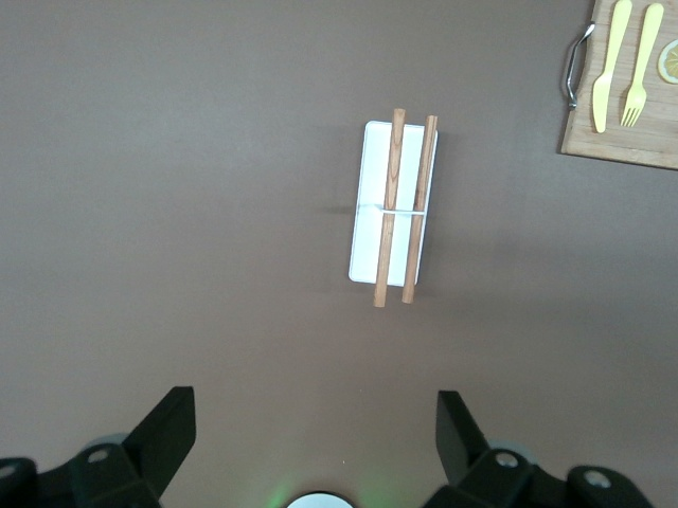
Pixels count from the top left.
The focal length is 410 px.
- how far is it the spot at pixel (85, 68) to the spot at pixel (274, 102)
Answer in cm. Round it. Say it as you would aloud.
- twenty-eight centimetres
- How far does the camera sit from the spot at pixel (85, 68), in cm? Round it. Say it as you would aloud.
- fifty-nine centimetres
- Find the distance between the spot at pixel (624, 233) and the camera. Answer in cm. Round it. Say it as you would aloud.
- sixty-three centimetres
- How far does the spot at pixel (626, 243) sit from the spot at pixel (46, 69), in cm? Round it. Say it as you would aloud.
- ninety-one centimetres
